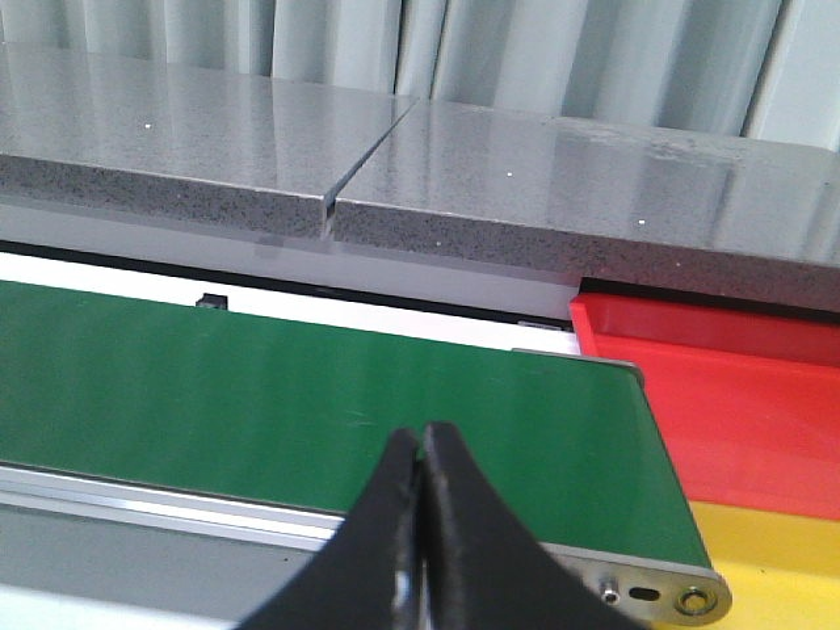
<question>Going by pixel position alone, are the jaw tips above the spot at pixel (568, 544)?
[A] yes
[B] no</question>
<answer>A</answer>
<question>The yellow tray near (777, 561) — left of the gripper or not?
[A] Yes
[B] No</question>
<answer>B</answer>
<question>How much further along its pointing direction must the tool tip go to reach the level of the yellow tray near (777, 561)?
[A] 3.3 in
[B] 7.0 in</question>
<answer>B</answer>
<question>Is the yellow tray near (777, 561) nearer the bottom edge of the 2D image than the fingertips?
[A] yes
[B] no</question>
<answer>A</answer>
